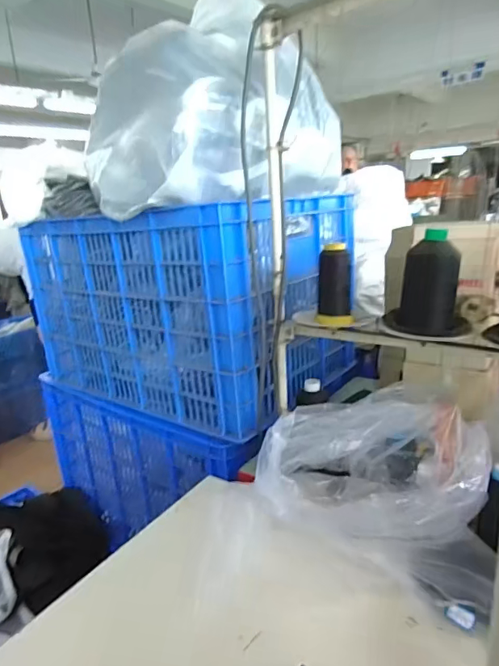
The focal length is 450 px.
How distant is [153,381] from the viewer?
962 millimetres

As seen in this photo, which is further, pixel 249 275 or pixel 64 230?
pixel 64 230

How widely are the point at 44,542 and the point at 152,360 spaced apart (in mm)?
553

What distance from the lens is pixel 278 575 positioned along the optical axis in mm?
546

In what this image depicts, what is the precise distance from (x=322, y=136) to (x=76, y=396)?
35.22 inches

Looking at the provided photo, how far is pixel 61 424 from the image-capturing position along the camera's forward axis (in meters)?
1.31

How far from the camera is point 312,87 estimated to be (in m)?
0.81

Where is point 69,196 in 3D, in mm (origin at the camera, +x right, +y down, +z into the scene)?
(-392, -297, 981)

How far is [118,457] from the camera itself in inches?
45.71

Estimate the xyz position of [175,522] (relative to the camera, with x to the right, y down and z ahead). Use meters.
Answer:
(-0.112, 0.288, 0.684)

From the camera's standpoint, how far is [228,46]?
31.10 inches

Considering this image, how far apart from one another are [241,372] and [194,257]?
0.712ft

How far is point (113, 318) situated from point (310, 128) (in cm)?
56.0

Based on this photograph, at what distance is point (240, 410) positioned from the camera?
0.81 metres

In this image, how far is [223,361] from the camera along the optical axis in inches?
31.09

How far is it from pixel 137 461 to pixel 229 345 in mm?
503

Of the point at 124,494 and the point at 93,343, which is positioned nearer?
the point at 93,343

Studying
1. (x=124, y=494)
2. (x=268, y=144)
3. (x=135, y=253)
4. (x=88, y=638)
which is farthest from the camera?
(x=124, y=494)

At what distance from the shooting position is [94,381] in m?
1.11

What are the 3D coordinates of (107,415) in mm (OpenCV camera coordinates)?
(-351, 203, 1116)

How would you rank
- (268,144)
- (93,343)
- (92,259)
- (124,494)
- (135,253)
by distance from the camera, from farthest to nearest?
(124,494)
(93,343)
(92,259)
(135,253)
(268,144)

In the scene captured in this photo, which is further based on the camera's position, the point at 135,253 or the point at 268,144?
the point at 135,253

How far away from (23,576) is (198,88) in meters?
1.04
